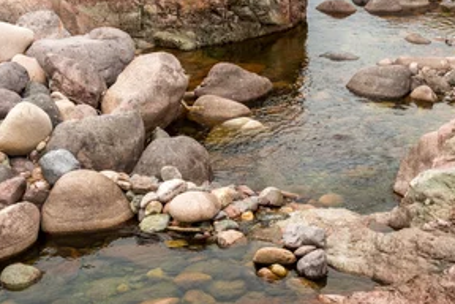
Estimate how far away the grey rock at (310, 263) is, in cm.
743.8
